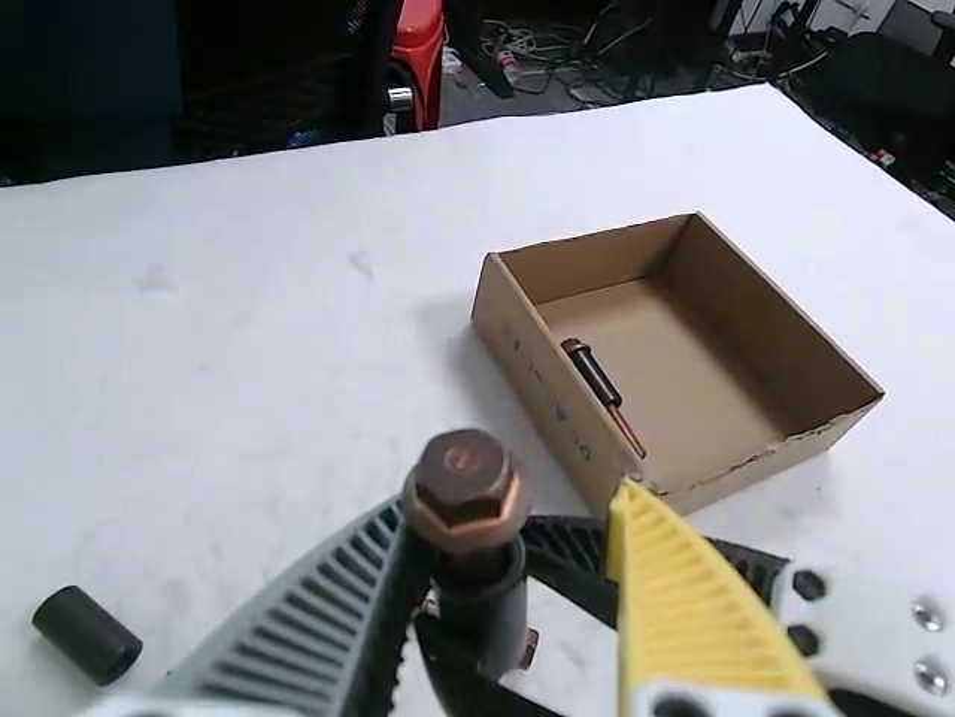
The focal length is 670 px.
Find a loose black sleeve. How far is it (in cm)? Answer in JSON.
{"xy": [88, 635], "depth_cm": 23.5}
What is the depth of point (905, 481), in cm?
36.1
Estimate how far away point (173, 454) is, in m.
0.300
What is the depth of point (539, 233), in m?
0.449
